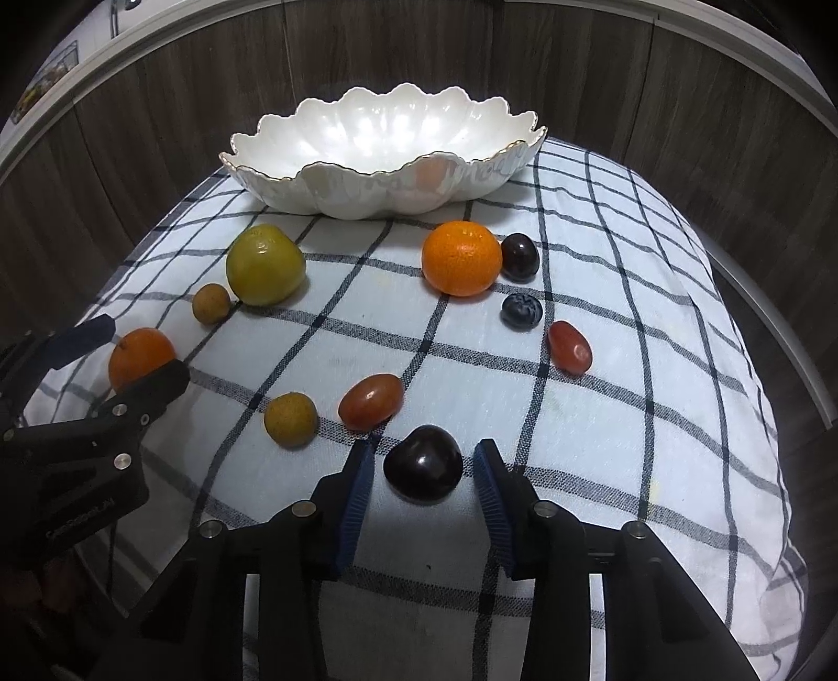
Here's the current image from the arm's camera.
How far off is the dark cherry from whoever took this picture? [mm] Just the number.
106
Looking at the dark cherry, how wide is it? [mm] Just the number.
28
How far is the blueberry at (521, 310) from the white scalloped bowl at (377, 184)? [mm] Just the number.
106
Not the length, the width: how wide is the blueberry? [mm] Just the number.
22
